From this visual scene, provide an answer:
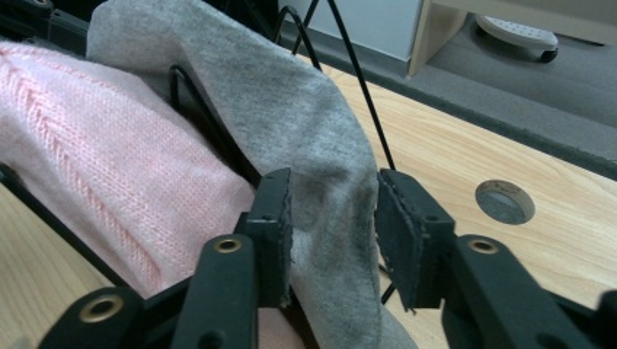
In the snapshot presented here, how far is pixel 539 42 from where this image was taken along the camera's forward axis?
1.385 metres

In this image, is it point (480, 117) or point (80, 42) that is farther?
point (480, 117)

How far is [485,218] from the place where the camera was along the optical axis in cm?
27.5

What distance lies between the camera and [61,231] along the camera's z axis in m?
0.101

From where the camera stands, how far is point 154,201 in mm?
90

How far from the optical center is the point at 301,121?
0.091 metres

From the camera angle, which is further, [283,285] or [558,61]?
[558,61]

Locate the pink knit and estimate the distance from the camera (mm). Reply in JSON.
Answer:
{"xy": [88, 146], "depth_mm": 83}

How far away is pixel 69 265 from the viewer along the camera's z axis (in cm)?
26.3

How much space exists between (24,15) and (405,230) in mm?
217

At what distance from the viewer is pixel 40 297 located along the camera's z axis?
0.246 m

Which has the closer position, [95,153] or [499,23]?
[95,153]

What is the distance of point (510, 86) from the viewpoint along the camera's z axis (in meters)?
1.326

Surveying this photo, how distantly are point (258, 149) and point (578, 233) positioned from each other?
0.982ft

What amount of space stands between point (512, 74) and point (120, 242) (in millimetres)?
1666

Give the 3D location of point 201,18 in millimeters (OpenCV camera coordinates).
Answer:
(-28, -42, 84)

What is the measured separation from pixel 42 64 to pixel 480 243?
12.7 cm

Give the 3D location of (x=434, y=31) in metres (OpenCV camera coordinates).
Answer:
(0.546, -0.618, 1.359)
